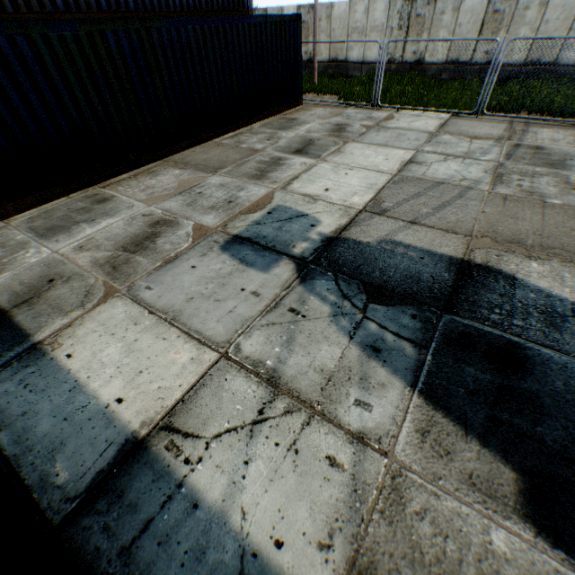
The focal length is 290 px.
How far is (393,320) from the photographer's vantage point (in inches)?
142

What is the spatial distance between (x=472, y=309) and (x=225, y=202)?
494cm

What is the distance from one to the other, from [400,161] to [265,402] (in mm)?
7211

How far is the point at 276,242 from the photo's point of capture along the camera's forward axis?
500cm

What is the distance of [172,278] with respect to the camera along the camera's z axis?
4.39 metres

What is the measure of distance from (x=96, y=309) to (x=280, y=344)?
263 centimetres

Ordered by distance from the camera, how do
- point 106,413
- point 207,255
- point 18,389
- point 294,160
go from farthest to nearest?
point 294,160 → point 207,255 → point 18,389 → point 106,413

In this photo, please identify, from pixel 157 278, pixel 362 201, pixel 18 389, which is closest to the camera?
pixel 18 389

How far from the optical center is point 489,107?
1097 centimetres

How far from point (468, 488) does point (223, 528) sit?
195cm

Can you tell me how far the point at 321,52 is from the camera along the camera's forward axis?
1925 centimetres

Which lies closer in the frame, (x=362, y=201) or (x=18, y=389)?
(x=18, y=389)

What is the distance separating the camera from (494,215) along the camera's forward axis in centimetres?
536

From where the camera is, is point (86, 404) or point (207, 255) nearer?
point (86, 404)

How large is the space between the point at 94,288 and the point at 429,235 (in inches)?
214

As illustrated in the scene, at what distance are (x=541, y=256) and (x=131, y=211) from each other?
7.46 meters

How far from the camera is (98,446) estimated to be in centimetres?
264

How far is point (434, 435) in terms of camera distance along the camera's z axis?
2596 mm

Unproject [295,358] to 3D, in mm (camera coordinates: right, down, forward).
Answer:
(86, 806, 3244)

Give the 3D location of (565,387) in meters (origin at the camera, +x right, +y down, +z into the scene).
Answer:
(2.78, 1.00, 2.87)

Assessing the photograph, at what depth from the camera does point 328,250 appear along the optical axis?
4758 mm

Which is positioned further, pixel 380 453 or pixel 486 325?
pixel 486 325

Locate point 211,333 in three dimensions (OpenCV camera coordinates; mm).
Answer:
(-940, 573, 3561)
